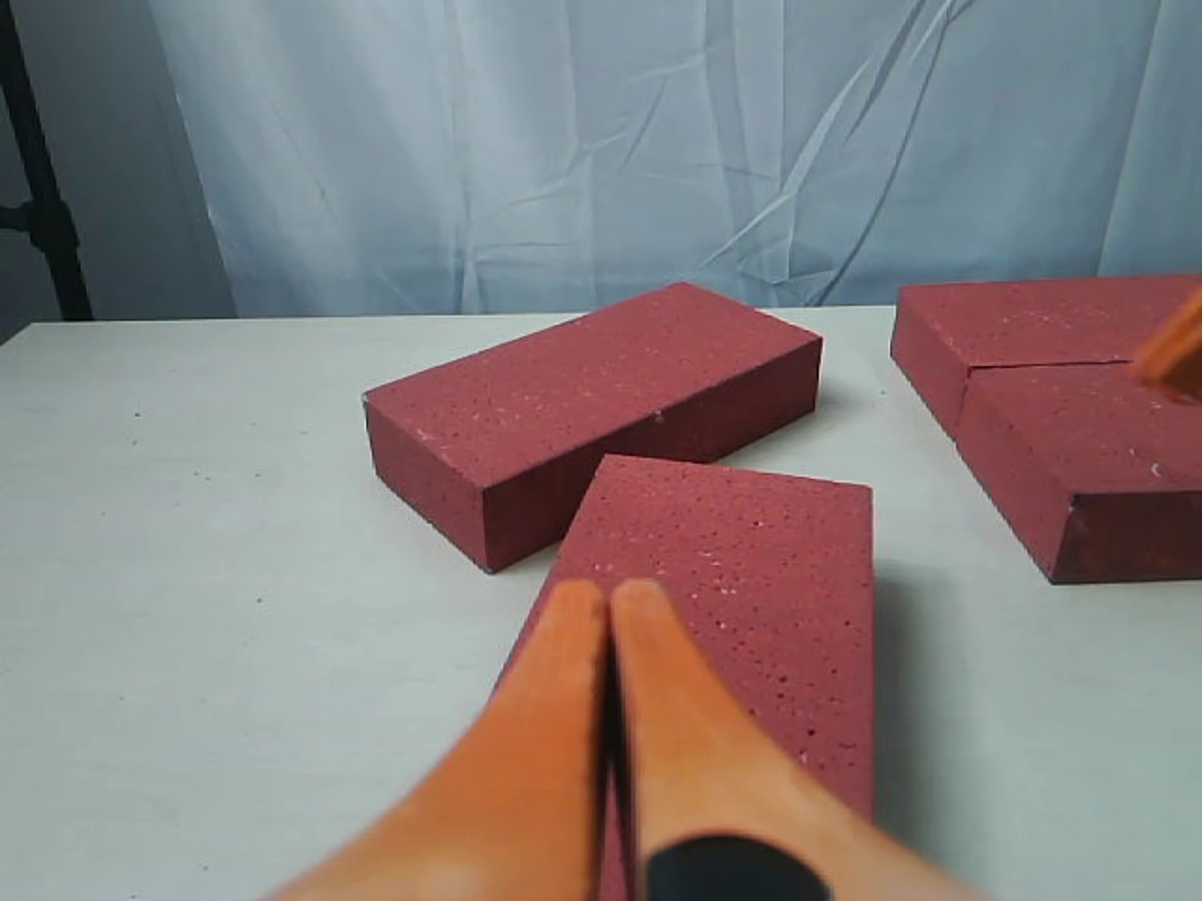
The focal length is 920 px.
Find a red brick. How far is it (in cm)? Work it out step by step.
Pixel: (761, 558)
Edge pixels: (578, 514), (872, 654)
Apparent size = √((872 - 578)² + (654 - 514)²) = 326 px
Real size ≈ 12.9 cm
Depth = focal length × real size / apparent size = 920 × 12.9 / 326 = 36.4 cm
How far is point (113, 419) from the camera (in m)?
0.575
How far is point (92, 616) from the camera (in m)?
0.416
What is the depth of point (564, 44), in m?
0.667
